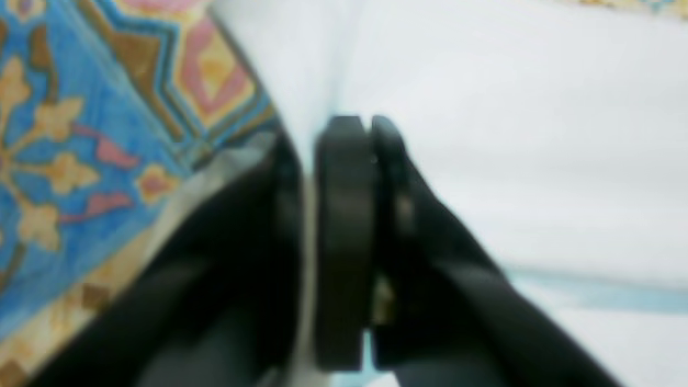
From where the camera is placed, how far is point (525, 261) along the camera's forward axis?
0.557ft

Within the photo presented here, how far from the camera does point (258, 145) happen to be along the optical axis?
0.604 feet

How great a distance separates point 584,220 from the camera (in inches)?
6.81

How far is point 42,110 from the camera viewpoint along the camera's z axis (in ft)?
0.587

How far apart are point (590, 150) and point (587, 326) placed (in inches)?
2.04

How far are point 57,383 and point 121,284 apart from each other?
120mm

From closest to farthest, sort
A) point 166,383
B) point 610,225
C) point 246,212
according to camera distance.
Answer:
point 166,383, point 246,212, point 610,225

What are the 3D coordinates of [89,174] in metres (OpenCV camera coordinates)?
(-0.077, -0.006, 0.178)

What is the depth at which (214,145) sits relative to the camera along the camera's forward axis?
183 mm

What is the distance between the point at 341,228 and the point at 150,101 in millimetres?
112

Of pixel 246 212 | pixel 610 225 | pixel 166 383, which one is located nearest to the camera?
pixel 166 383

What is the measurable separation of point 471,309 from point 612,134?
0.123 meters

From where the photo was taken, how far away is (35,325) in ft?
0.566

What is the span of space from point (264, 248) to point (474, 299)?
1.24 inches

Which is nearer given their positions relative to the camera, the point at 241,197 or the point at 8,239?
the point at 241,197

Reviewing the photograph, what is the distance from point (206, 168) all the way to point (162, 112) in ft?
0.072

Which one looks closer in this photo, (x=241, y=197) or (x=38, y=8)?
(x=241, y=197)

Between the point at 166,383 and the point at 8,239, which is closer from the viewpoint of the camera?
the point at 166,383

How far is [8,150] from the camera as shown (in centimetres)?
17.6

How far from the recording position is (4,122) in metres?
0.177

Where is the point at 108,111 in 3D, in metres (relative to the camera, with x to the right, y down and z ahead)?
(-0.072, -0.025, 0.181)

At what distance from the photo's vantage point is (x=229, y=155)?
18.3cm

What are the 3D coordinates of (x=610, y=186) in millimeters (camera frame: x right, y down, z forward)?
(78, -2, 175)
